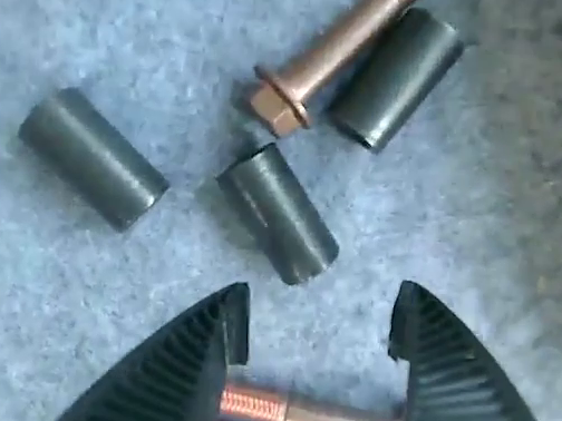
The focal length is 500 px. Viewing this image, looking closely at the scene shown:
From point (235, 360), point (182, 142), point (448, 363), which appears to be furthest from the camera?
point (182, 142)

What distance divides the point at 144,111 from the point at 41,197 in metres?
0.04

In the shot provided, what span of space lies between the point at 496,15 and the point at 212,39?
0.270 ft

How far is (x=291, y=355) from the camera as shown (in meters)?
0.15

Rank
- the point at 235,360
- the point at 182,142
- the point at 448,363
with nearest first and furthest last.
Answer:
the point at 448,363, the point at 235,360, the point at 182,142

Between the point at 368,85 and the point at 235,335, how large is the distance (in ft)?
0.24

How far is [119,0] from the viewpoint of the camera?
133 mm

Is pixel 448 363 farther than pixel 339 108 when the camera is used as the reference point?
No

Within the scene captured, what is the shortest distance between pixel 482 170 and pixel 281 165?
0.06 meters

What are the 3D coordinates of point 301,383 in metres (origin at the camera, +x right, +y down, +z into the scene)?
(0.006, 0.053, 0.157)

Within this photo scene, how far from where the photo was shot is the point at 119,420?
0.08 metres

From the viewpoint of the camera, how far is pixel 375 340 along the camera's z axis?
0.512 ft

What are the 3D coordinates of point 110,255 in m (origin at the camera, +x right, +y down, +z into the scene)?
(-0.047, 0.013, 0.144)

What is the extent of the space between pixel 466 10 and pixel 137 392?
0.427ft

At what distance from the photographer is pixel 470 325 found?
0.518ft

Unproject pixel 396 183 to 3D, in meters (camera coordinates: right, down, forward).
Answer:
(0.034, -0.008, 0.149)

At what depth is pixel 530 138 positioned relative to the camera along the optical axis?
15.1 cm

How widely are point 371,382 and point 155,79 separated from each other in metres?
0.11

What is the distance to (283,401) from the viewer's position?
151 millimetres

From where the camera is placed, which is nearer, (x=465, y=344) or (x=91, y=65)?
(x=465, y=344)

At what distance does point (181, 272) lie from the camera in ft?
0.48

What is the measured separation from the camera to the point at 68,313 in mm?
145
